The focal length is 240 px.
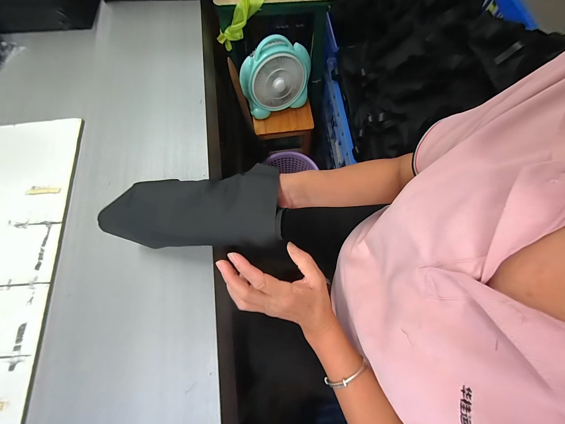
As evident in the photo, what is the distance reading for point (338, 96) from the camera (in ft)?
2.828

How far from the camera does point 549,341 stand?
5.27 inches

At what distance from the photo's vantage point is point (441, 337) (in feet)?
0.681

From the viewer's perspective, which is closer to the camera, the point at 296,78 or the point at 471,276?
the point at 471,276

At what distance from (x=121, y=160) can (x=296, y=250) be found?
1.470 feet

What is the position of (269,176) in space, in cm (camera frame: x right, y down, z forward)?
(-2.0, -5.3, 36.1)

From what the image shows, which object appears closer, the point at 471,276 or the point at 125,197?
the point at 471,276

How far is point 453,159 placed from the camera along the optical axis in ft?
0.787

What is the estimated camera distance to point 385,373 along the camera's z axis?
26.2 cm

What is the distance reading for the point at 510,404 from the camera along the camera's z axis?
155mm

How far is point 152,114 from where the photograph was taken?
21.86 inches

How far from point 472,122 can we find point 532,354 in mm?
224

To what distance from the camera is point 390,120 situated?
0.651m

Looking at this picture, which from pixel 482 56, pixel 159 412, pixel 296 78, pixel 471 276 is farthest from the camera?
pixel 296 78

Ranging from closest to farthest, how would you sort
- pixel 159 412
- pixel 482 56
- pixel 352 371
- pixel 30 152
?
1. pixel 352 371
2. pixel 159 412
3. pixel 30 152
4. pixel 482 56

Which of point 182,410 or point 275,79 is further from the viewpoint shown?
point 275,79

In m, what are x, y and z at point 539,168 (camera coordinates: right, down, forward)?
(0.162, -0.027, 0.153)

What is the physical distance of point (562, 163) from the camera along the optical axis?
0.481ft

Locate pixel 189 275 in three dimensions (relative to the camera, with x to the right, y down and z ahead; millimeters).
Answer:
(-173, 118, 452)

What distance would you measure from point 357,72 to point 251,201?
690mm

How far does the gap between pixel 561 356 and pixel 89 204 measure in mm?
647

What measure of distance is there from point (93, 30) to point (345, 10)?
0.956m

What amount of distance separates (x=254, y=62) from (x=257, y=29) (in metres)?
0.842
